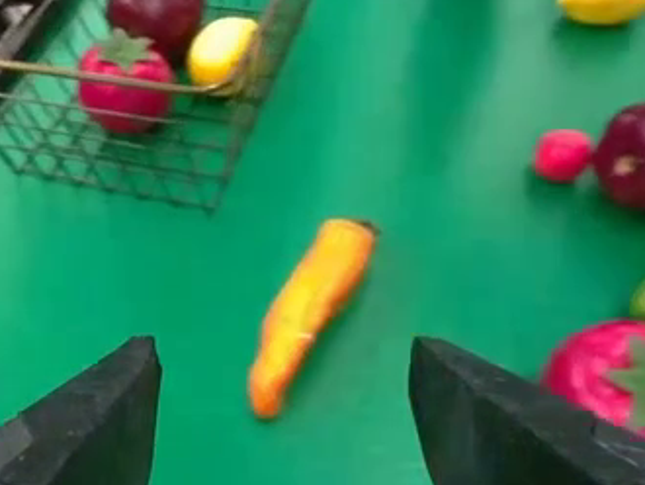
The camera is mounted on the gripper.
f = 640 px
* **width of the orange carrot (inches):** 1.2
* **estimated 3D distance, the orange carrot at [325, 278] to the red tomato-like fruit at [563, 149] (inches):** 7.2
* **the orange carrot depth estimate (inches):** 13.8
